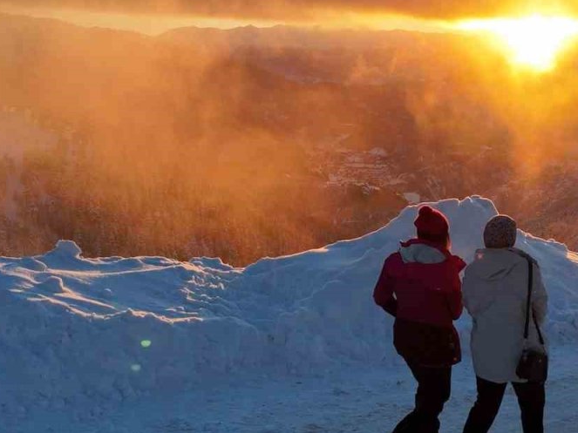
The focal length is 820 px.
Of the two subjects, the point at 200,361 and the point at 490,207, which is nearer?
the point at 200,361

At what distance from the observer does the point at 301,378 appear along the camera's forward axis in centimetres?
739

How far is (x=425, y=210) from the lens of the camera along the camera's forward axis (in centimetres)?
522

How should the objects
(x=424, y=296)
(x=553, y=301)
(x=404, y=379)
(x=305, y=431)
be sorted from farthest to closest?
(x=553, y=301) → (x=404, y=379) → (x=305, y=431) → (x=424, y=296)

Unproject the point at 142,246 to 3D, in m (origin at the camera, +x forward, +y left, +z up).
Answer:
(79.98, 14.04, -2.83)

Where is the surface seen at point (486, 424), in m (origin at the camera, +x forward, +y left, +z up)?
(5.20, -1.26, -1.33)

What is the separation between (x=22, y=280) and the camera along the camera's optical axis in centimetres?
802

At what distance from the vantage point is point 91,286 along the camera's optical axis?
8488 millimetres

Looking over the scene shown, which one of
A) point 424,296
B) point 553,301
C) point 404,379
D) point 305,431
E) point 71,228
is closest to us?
point 424,296

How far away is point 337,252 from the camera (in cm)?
987

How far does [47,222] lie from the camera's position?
261 feet

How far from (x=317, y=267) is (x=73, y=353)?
3134 mm

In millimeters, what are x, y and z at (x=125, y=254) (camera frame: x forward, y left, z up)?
(76553, 15015, -3508)

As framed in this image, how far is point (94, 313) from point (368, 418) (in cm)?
275

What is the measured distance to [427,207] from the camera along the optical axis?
560cm

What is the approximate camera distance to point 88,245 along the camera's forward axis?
7693cm

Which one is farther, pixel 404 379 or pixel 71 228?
pixel 71 228

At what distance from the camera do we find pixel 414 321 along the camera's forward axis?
5.16 meters

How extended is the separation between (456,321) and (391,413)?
2188 mm

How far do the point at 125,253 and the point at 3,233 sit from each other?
1132 centimetres

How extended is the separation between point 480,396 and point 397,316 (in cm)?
73

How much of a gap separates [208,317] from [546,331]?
3473 millimetres
